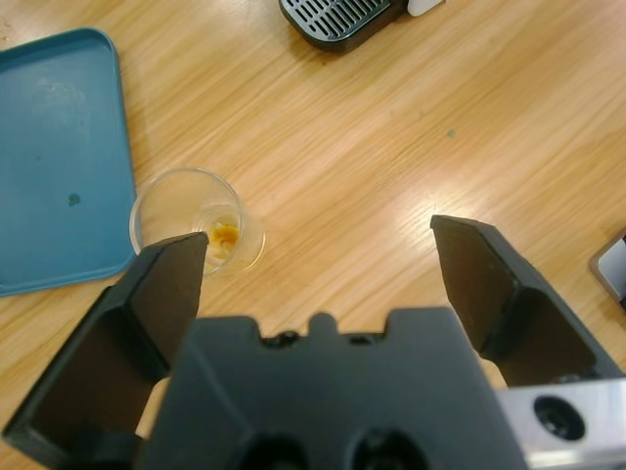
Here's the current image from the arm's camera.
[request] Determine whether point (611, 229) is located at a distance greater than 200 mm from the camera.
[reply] yes
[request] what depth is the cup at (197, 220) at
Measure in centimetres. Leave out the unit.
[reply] 26.6
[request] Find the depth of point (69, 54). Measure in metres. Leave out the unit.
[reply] 0.275
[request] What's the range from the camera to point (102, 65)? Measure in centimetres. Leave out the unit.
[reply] 27.4
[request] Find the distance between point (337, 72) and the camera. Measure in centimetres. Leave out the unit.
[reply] 27.2
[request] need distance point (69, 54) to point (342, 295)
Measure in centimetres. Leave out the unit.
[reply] 35.4
